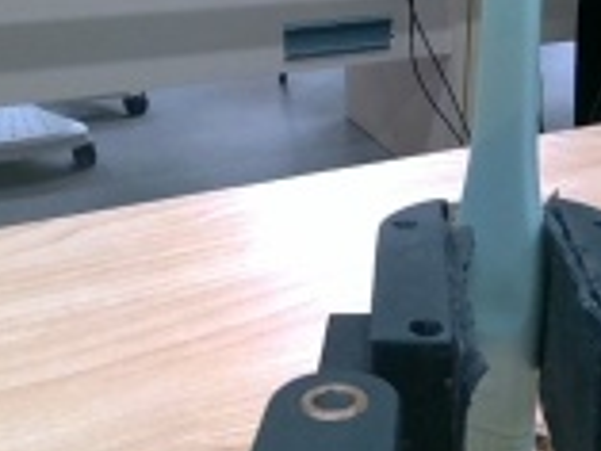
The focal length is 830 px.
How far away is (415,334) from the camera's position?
79 mm

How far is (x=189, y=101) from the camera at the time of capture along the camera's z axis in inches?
95.44

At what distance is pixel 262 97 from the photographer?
8.080ft

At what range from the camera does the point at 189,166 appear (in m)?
2.02

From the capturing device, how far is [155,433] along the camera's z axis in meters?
0.27

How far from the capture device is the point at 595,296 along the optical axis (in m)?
0.08

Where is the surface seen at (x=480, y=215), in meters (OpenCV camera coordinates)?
(0.020, -0.001, 0.091)

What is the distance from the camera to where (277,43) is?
1546mm

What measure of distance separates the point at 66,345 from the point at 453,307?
250 mm

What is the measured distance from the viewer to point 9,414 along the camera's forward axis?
0.28m

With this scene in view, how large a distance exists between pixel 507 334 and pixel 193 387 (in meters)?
0.20

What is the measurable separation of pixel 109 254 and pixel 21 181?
1692mm

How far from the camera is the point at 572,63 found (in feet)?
5.22

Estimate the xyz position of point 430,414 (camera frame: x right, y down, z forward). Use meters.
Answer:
(0.013, 0.018, 0.078)

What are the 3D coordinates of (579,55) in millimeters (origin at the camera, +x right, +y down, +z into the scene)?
(514, -314, 1474)

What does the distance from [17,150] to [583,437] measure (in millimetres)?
1985

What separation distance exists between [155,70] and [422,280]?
1458 millimetres
